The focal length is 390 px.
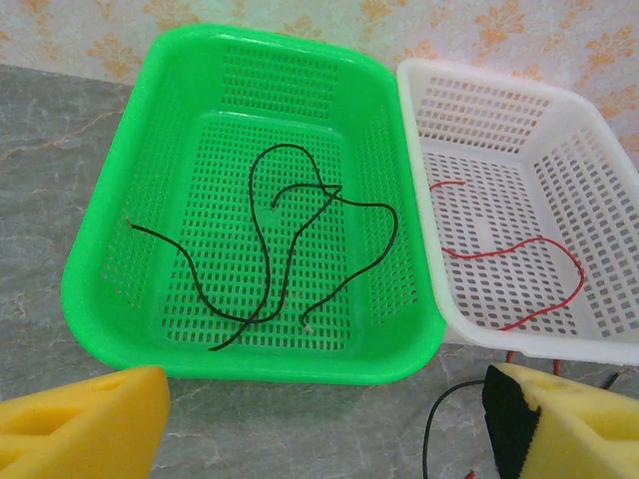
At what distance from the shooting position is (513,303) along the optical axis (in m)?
0.418

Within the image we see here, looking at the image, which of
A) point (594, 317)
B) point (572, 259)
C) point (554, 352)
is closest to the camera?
point (554, 352)

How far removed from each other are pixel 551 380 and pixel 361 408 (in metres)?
0.281

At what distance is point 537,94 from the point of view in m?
0.489

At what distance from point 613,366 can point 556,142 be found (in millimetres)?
282

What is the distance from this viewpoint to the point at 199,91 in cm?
45.1

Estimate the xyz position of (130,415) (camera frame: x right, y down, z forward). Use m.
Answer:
(-0.038, 0.036, 0.081)

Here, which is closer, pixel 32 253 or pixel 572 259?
pixel 32 253

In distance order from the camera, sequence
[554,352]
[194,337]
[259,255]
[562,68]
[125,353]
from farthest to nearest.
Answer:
[562,68]
[259,255]
[194,337]
[554,352]
[125,353]

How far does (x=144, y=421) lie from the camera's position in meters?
0.086

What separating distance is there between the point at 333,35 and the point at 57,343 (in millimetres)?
413

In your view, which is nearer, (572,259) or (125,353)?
(125,353)

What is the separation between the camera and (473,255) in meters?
0.435

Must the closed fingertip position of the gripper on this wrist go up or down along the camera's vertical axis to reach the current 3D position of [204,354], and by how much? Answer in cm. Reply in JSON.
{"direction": "down", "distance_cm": 3.6}

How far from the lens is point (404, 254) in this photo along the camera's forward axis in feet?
1.102

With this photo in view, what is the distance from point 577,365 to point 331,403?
26.6 cm

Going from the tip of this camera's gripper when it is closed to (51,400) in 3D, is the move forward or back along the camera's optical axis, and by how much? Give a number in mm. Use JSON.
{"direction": "back", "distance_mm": 19}

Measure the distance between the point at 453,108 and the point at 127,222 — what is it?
40.8 centimetres

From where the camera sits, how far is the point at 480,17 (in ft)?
1.407

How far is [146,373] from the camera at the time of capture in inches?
3.46

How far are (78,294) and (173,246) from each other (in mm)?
134

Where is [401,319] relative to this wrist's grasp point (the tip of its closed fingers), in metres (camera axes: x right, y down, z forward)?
(0.069, 0.029, 0.221)

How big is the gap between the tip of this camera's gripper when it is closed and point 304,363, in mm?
162

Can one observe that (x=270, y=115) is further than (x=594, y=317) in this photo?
Yes

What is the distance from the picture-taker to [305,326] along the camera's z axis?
35.5 centimetres

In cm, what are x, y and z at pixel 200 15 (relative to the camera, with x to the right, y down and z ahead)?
(-12.5, -24.6, 42.5)

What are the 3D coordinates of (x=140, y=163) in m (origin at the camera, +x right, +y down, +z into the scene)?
(-0.147, -0.065, 0.330)
